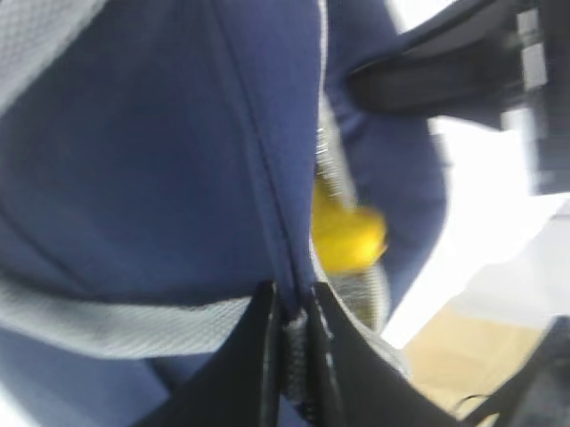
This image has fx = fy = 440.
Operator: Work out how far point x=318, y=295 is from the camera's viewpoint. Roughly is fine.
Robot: 105 millimetres from the camera.
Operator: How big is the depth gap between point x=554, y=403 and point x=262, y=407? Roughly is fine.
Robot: Close to 529 millimetres.
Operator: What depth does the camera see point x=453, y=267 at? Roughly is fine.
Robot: Roughly 475 millimetres from the viewpoint.
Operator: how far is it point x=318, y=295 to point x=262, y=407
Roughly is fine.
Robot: About 42 millimetres apart.
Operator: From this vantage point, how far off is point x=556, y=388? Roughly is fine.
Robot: Somewhere near 598 millimetres.
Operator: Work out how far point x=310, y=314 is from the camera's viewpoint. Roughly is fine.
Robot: Maybe 102 millimetres.
